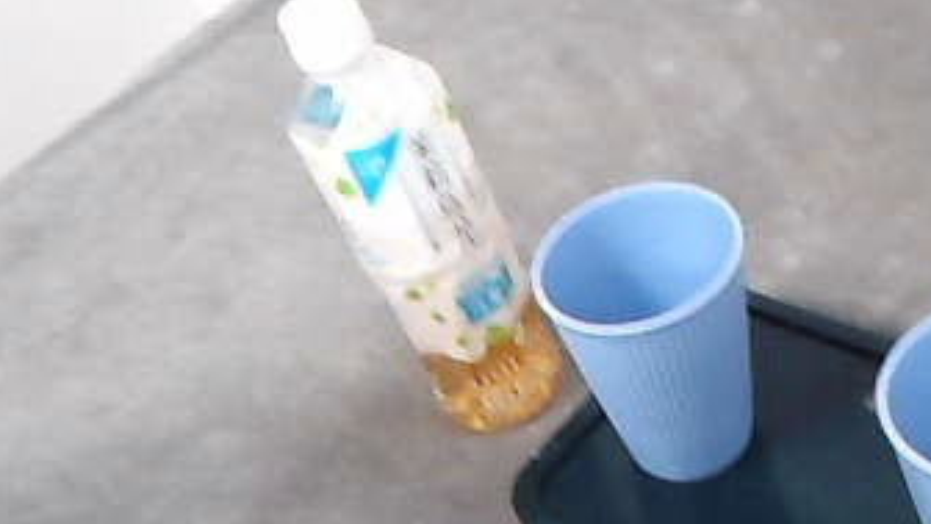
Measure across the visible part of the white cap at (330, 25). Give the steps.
Real span ≈ 3.1 cm
Opposite edges: (290, 46), (361, 10)
Apparent span = √((361 - 290)² + (46 - 10)²) = 80 px
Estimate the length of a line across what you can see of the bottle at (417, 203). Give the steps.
Real span ≈ 6.1 cm
Opposite edges: (349, 240), (478, 171)
Apparent span = √((478 - 349)² + (240 - 171)²) = 146 px
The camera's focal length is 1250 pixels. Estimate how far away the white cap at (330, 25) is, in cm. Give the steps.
Depth = focal length × real span / apparent span = 1250 × 3.1 / 80 = 48.4 cm
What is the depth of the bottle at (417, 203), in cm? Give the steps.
Depth = focal length × real span / apparent span = 1250 × 6.1 / 146 = 52.2 cm
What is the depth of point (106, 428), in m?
0.679
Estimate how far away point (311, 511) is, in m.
0.595
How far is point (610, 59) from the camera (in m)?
0.771
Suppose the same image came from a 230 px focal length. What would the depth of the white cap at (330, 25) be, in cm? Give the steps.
Depth = focal length × real span / apparent span = 230 × 3.1 / 80 = 8.9 cm
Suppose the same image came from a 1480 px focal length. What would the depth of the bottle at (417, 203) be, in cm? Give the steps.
Depth = focal length × real span / apparent span = 1480 × 6.1 / 146 = 61.8 cm
